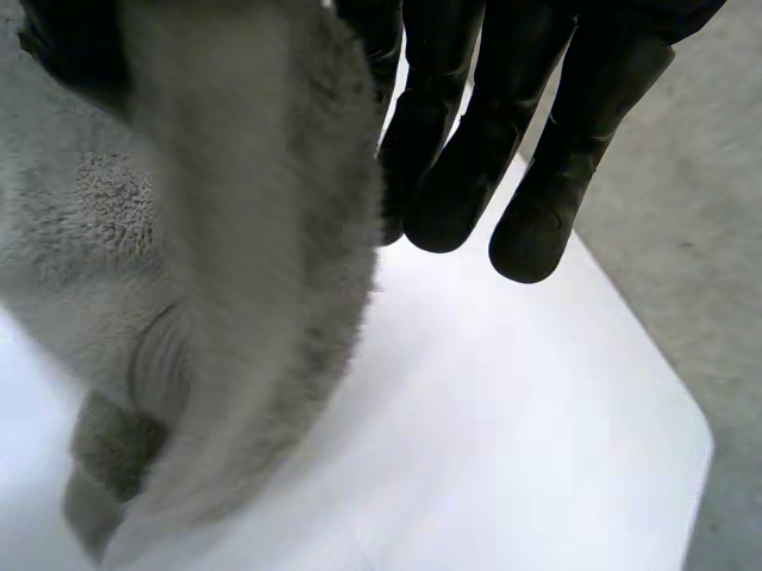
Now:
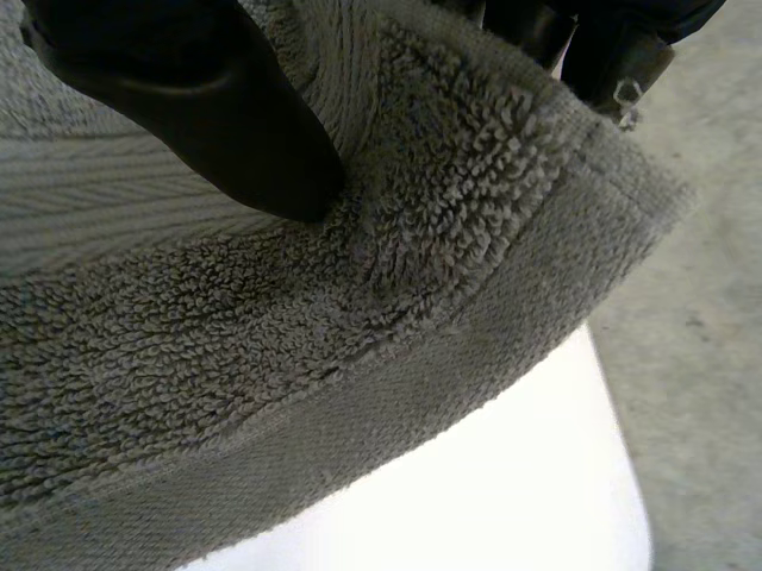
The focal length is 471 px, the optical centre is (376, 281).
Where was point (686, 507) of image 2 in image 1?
[728, 392]
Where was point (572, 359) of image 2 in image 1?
[594, 304]
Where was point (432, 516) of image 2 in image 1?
[506, 433]
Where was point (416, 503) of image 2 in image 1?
[492, 427]
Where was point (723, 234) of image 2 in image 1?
[684, 170]
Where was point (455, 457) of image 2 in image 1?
[511, 394]
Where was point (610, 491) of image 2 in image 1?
[655, 396]
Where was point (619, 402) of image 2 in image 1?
[649, 325]
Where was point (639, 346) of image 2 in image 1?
[650, 276]
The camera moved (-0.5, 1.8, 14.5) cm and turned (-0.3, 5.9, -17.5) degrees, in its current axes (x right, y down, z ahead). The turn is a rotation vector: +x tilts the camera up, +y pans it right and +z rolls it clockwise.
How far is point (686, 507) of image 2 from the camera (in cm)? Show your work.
Same point in image 1: (728, 392)
Lens distortion: small
Without the rotation = (728, 392) rotated by (0.3, -5.9, 17.5) degrees = (613, 470)
Shift in x = 613 − 686 = -73 px
Pixels from centre = 613 − 376 = 237 px
Depth = (focal length × move right − pixels from centre × move ahead) / shift = (471 × (-0.5) − 237 × 14.5) / (-73) = (-235.5 − 3436.5) / (-73) = -3672 / (-73) = 50.3 cm
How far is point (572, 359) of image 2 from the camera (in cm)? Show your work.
Same point in image 1: (594, 304)
Lens distortion: small
Without the rotation = (594, 304) rotated by (0.3, -5.9, 17.5) degrees = (523, 355)
Shift in x = 523 − 572 = -49 px
Pixels from centre = 523 − 376 = 147 px
Depth = (focal length × move right − pixels from centre × move ahead) / shift = (471 × (-0.5) − 147 × 14.5) / (-49) = (-235.5 − 2131.5) / (-49) = -2367 / (-49) = 48.3 cm
